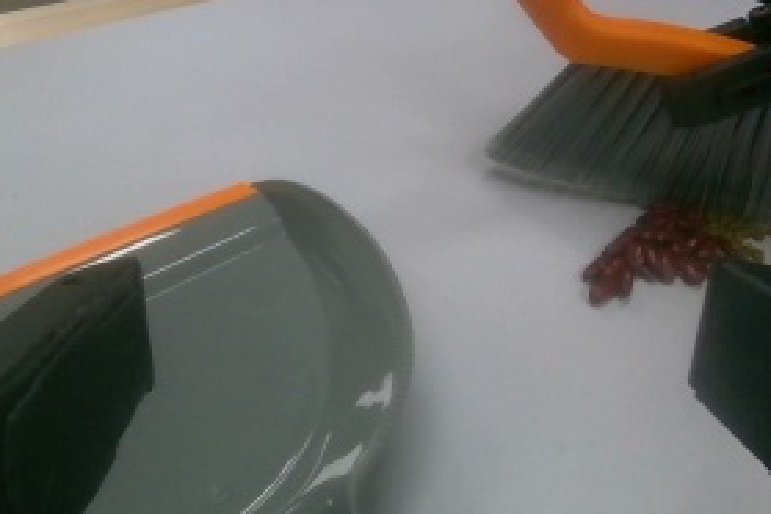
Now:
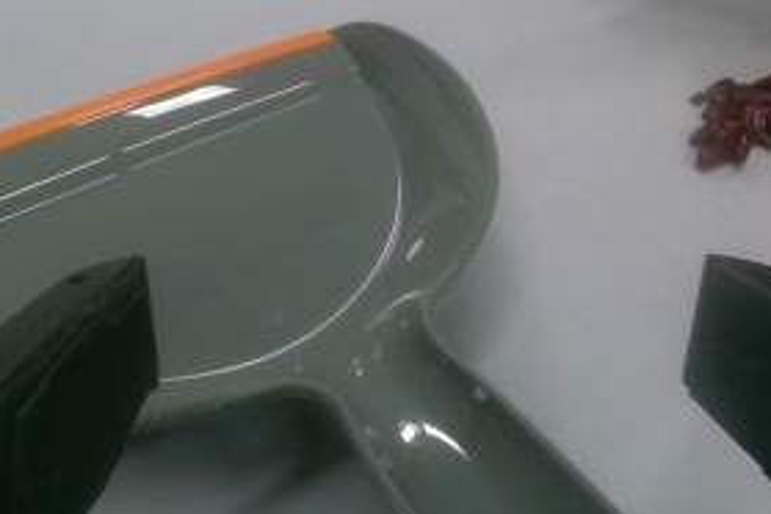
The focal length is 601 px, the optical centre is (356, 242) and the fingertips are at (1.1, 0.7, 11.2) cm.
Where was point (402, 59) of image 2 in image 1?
[316, 212]
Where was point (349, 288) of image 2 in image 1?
[278, 463]
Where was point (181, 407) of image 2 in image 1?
out of view
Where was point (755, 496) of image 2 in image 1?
out of view
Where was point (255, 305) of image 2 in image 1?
[193, 481]
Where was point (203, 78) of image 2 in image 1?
[151, 232]
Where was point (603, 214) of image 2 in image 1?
[512, 355]
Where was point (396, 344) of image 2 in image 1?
out of view
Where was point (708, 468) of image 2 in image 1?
out of view
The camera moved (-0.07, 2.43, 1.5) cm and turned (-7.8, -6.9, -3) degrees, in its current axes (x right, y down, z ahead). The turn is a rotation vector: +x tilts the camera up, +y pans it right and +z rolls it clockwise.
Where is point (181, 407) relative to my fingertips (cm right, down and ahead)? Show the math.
Same point in image 1: out of view, so can't triangulate
Depth by eye ≈ 14.2 cm
Right of the camera = (x - centre x) · depth / focal length = (181 - 356) · 14.2 / 601 = -4.1 cm
Down from the camera = (y - centre y) · depth / focal length = (407 - 242) · 14.2 / 601 = 3.9 cm
From the fingertips = (right, down, depth) - fingertips = (-4.1, 3.9, 14.2) - (1.1, 0.7, 11.2) = (-5.2, 3.2, 3.0) cm
If I closed now, would that point be between the fingertips? no
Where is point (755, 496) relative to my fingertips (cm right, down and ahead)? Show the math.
Same point in image 1: out of view, so can't triangulate
Depth by eye ≈ 13.7 cm
Right of the camera ≈ 9.2 cm
Down from the camera ≈ 5.9 cm
From the fingertips = (right, down, depth) - fingertips = (9.2, 5.9, 13.7) - (1.1, 0.7, 11.2) = (8.1, 5.2, 2.5) cm
If I closed now, would that point be between the fingertips? no
